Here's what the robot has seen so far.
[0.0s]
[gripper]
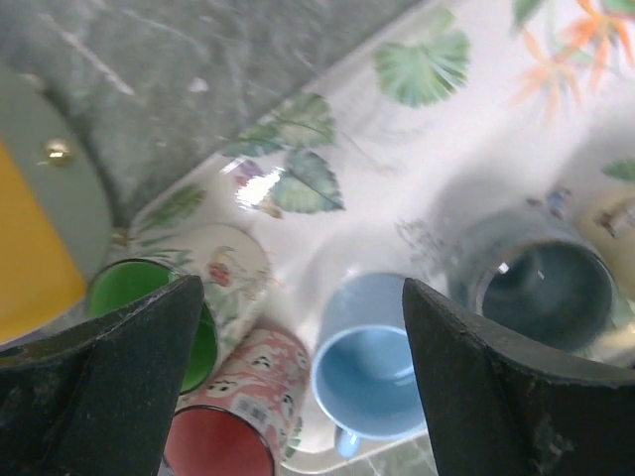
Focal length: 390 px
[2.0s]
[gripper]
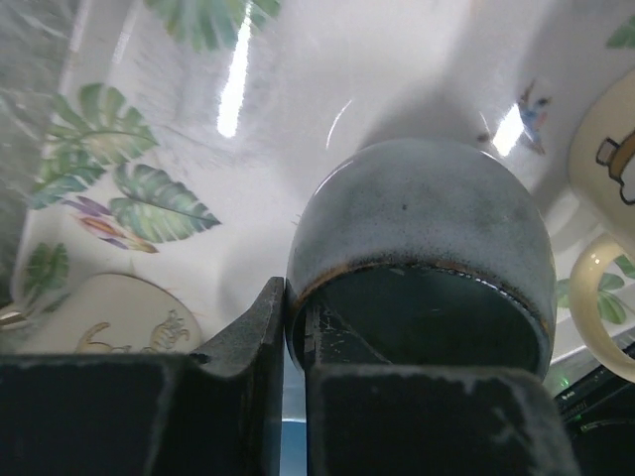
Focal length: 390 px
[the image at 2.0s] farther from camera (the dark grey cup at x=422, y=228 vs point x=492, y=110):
point x=492, y=110
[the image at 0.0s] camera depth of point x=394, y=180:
315 mm
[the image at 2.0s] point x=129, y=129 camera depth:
202 mm
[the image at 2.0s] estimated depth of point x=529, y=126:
169 mm
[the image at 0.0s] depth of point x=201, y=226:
351 mm
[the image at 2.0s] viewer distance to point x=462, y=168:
112 mm
